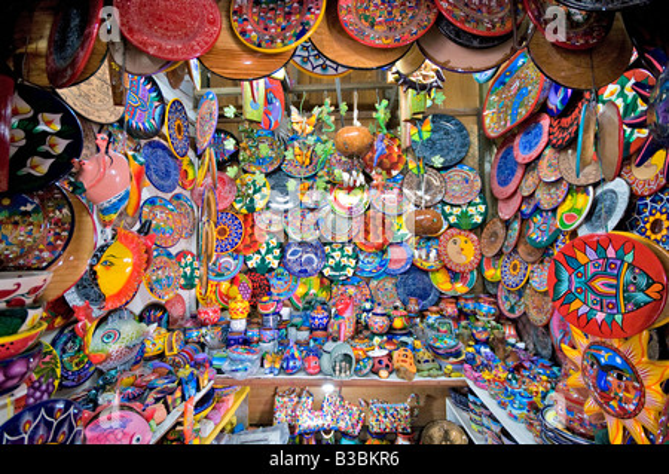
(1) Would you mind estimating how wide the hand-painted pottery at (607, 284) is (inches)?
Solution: Maybe 11.3 inches.
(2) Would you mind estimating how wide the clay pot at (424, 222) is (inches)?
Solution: Maybe 5.1 inches.
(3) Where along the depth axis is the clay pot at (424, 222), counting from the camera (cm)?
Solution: Somewhere near 168.6 centimeters.
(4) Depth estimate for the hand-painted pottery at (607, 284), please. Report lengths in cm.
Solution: The hand-painted pottery at (607, 284) sits about 80.1 centimeters away.
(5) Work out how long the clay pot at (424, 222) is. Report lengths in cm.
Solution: Around 18.9 centimeters long.
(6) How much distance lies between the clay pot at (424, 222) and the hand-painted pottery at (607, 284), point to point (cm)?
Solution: I get 92.7 centimeters.
